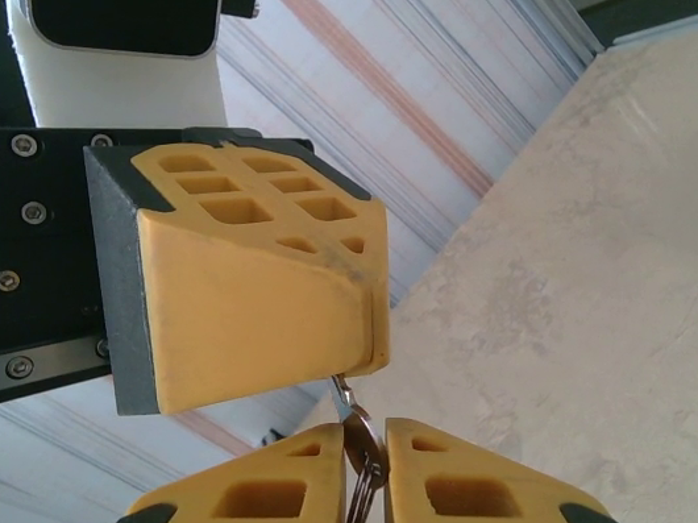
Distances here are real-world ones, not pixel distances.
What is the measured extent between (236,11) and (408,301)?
569 millimetres

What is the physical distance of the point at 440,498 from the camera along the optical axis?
0.239ft

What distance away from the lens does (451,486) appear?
2.85 inches

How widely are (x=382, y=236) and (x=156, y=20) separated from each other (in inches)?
3.23

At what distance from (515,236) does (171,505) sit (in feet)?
1.846

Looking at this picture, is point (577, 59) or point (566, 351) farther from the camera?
point (577, 59)

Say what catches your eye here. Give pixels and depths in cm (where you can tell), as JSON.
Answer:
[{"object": "thin wire ring", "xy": [361, 492]}, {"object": "small silvery metal key", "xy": [345, 393]}, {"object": "matte beige stone-patterned table", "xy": [631, 274], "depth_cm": 41.6}]

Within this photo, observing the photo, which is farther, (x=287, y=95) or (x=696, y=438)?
(x=287, y=95)

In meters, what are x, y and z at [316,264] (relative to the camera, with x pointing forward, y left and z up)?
(0.079, 0.005, 0.000)

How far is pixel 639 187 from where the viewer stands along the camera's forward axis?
474 millimetres

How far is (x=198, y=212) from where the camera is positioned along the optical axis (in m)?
0.086

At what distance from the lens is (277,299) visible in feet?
0.262

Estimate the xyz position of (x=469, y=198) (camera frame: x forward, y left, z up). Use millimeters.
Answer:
(769, -180, 94)

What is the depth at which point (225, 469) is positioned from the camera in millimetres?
74

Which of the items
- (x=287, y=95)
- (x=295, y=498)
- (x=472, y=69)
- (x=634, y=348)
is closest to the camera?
(x=295, y=498)

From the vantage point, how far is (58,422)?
0.678 m

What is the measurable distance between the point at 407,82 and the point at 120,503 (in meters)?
0.708

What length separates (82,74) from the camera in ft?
0.418
